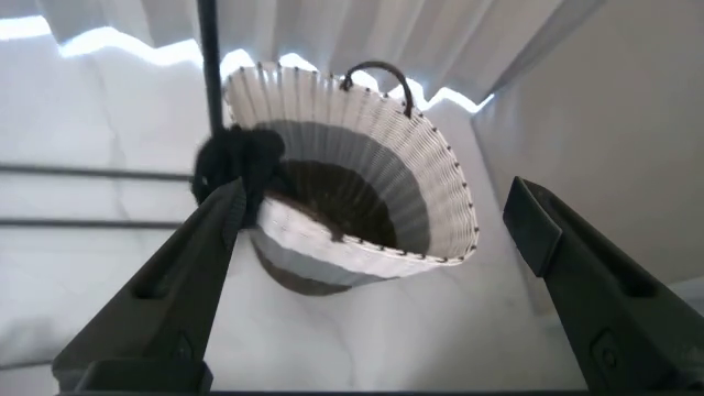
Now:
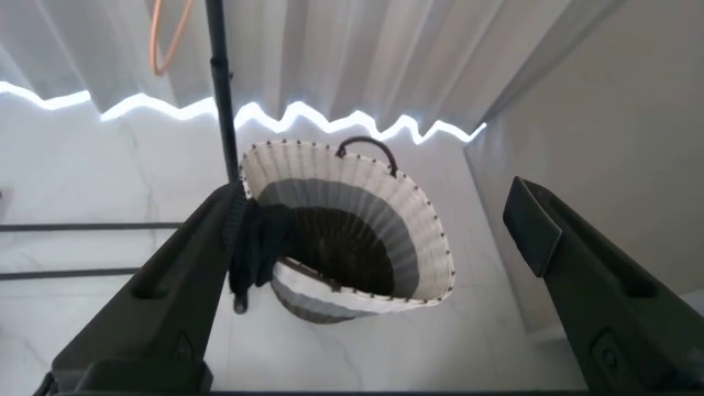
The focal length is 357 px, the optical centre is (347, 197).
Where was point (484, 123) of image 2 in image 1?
[493, 94]
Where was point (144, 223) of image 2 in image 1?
[108, 171]
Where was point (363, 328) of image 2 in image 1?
[359, 302]
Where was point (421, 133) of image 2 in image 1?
[427, 99]
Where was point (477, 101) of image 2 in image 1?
[489, 66]
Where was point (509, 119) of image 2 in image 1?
[524, 85]
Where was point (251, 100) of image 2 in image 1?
[240, 47]
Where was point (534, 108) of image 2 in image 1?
[553, 71]
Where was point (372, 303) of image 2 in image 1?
[380, 259]
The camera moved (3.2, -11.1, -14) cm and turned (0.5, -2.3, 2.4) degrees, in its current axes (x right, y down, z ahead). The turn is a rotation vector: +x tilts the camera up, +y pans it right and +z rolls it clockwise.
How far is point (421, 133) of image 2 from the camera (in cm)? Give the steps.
In image 1: (427, 99)
Lens distortion: small
Corrected for the turn = (427, 99) rotated by (-0.5, 2.3, -2.4) degrees = (438, 98)
Shift in y = 98 - 133 = -35 px
Pixels from centre = 98 - 197 = -99 px
Depth = (focal length · move down - pixels from centre · move ahead) / shift = (357 · (-11.1) - (-99) · (-14)) / (-35) = (-3962.7 - 1386) / (-35) = -5348.7 / (-35) = 152.8 cm
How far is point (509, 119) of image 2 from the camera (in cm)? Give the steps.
In image 1: (524, 85)
Lens distortion: small
Corrected for the turn = (524, 85) rotated by (-0.5, 2.3, -2.4) degrees = (537, 78)
Shift in y = 78 - 119 = -41 px
Pixels from centre = 78 - 197 = -119 px
Depth = (focal length · move down - pixels from centre · move ahead) / shift = (357 · (-11.1) - (-119) · (-14)) / (-41) = (-3962.7 - 1666) / (-41) = -5628.7 / (-41) = 137.3 cm
